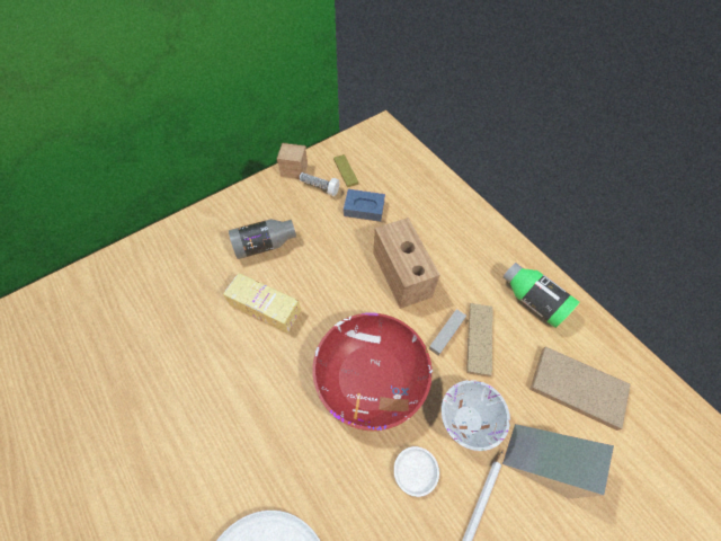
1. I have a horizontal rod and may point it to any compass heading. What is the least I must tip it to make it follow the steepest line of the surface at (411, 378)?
~37 deg
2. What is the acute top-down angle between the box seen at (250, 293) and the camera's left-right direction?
~26 deg
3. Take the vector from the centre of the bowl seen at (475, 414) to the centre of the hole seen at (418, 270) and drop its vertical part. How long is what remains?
~19.7 cm
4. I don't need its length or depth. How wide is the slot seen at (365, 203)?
~2.2 cm
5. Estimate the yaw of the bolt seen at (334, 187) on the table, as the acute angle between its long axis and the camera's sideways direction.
~22 deg
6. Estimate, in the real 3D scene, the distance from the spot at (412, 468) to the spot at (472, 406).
~11.2 cm
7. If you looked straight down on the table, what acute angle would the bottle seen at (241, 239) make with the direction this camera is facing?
~69 deg
